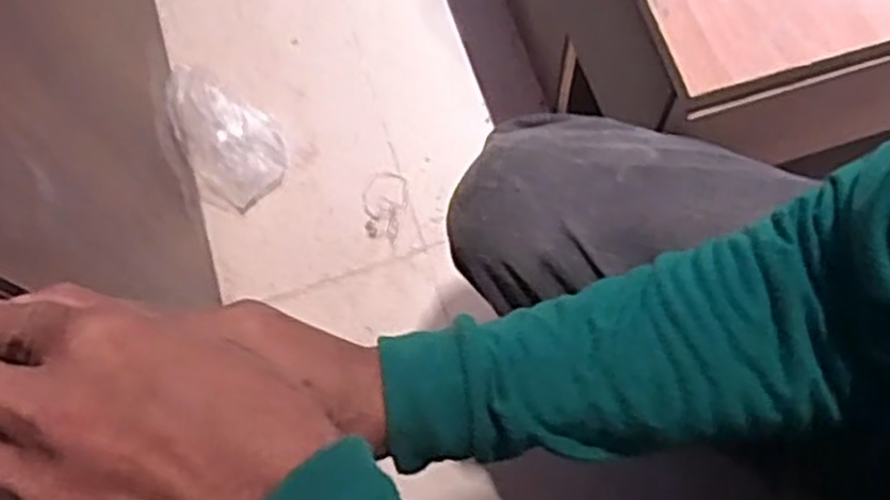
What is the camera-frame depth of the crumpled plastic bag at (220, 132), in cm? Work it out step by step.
Edge pixels: (182, 67), (248, 211)
Actual size parallel to the image plane ≈ 16.4 cm
Size in the image = √((248 − 182)² + (211 − 67)²) = 158 px
Focal length ≈ 820 px
Distance = focal length × actual size / size in the image = 820 × 16.4 / 158 = 85.1 cm
